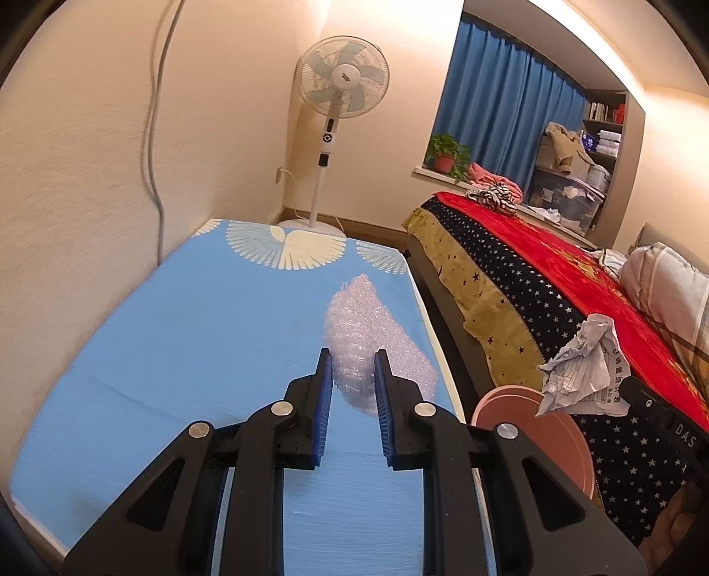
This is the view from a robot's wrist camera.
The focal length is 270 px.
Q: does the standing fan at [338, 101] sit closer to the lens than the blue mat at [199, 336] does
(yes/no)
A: no
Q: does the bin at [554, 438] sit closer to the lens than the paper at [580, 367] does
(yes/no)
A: no
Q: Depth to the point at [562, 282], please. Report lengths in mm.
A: 433 mm
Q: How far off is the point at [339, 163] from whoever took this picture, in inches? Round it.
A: 57 in
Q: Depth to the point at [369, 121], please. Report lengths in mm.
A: 1334 mm
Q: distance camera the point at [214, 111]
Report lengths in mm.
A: 424 mm
